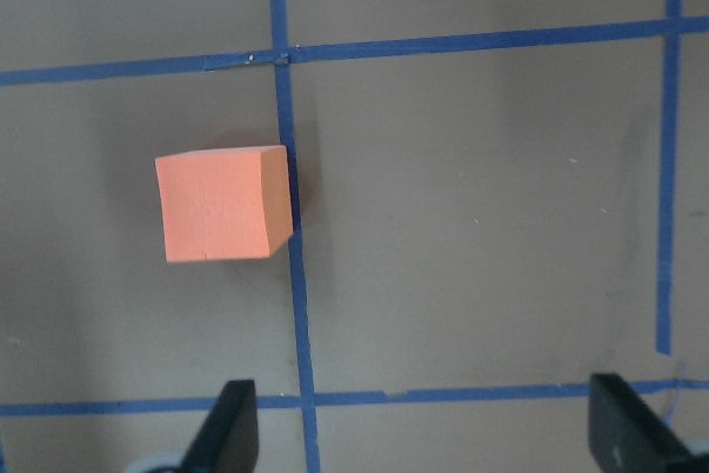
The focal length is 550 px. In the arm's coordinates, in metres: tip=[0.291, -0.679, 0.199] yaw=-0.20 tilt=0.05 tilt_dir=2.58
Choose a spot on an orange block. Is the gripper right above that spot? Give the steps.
Orange block: at (226, 197)
Going straight down, the gripper lands at: (413, 252)
Error right in the image ≈ -0.102 m
Error up in the image ≈ 0.046 m
Image right, in the arm's axes = (cos(yaw), sin(yaw)) = (cos(-0.20), sin(-0.20)) = (0.980, -0.199)
Image up, in the arm's axes = (-sin(yaw), cos(yaw)) = (0.199, 0.980)
Move = error right * image right + error up * image up = -0.102 * (0.980, -0.199) + 0.046 * (0.199, 0.980) = (-0.091, 0.065) m
Goal = tip + move = (0.291, -0.679) + (-0.091, 0.065) = (0.200, -0.614) m
Length of the move = sqrt((-0.091)^2 + 0.065^2) = 0.112 m
Lined up (within 0.02 m)? 0.112 >= 0.02, so no
